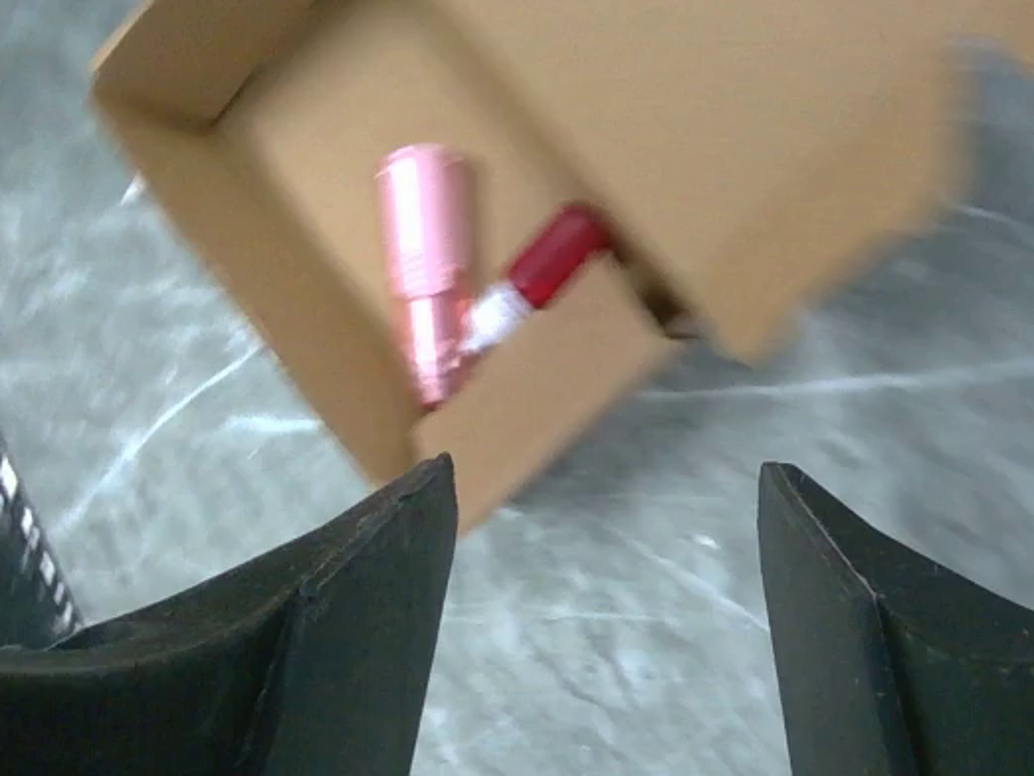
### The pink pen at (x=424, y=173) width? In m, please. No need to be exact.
~0.03 m.

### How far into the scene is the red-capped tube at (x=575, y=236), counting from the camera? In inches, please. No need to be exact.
~10 in.

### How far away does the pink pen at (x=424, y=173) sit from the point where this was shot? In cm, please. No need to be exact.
~28 cm.

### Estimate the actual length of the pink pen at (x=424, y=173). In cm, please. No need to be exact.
~8 cm.

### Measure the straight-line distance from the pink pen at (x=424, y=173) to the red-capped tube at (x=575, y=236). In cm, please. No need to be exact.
~6 cm.

